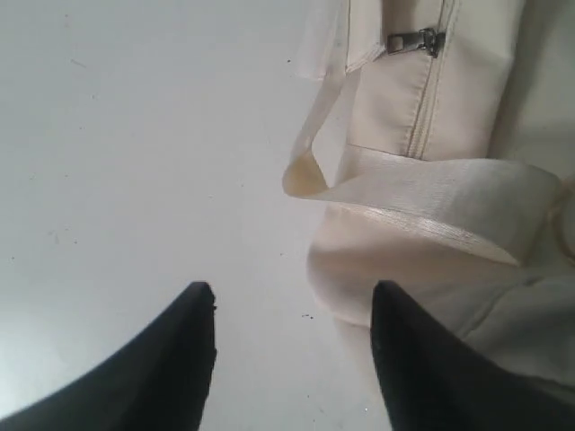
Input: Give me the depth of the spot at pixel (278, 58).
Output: It's about 35.7 cm away.
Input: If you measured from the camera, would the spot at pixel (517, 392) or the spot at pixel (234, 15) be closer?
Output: The spot at pixel (517, 392) is nearer the lens.
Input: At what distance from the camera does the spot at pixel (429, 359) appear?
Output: Roughly 7.9 cm.
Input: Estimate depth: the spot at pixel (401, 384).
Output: Looks like 9.5 cm.
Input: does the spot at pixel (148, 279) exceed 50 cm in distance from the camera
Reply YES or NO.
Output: NO
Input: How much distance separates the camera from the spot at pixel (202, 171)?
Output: I'd estimate 38.5 cm.
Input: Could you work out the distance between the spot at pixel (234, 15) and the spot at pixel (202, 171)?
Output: Roughly 13.4 cm.
